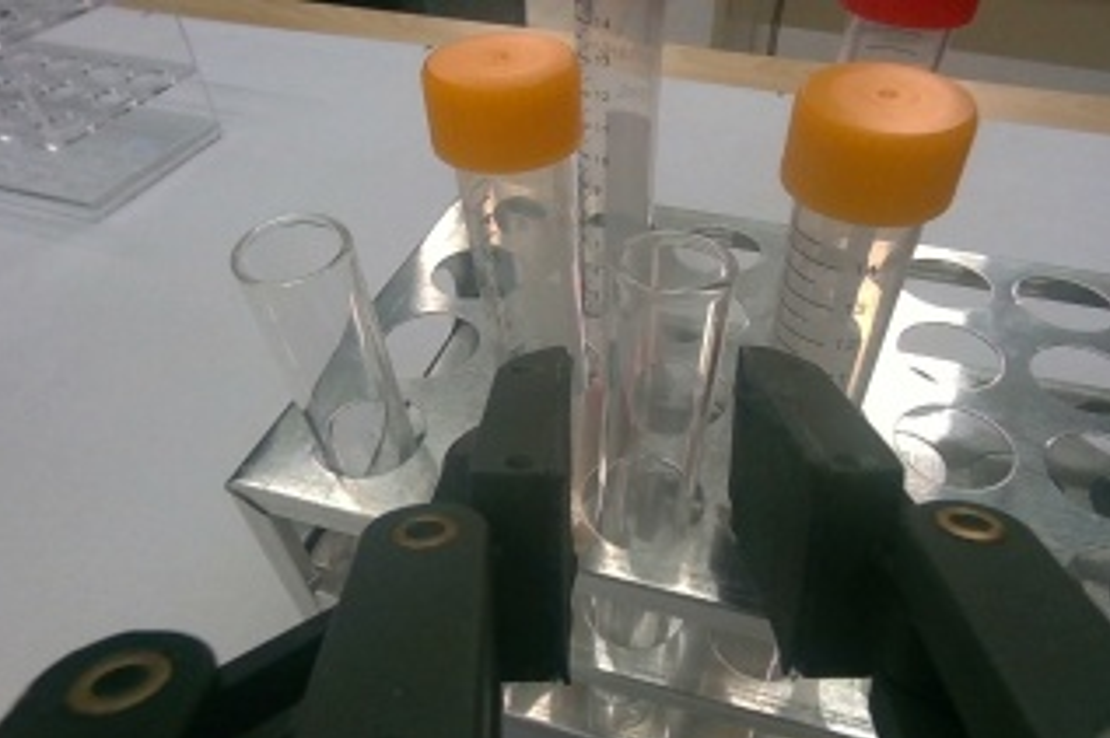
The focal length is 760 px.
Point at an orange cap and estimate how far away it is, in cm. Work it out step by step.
Pixel: (884, 113)
Endpoints: (789, 126), (964, 161)
Size in the image = sqrt((964 - 789)^2 + (161 - 126)^2) = 178 px
Real size: about 2.0 cm
Depth = focal length * real size / size in the image = 760 * 2.0 / 178 = 8.5 cm
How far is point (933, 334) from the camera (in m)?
0.15
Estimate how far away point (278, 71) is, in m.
0.41
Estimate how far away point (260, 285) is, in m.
0.09
